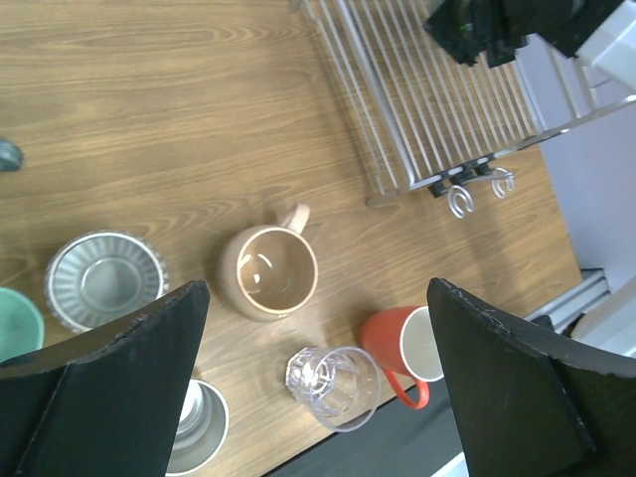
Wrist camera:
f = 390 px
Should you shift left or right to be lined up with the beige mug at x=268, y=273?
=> left
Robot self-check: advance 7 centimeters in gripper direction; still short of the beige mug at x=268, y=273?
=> yes
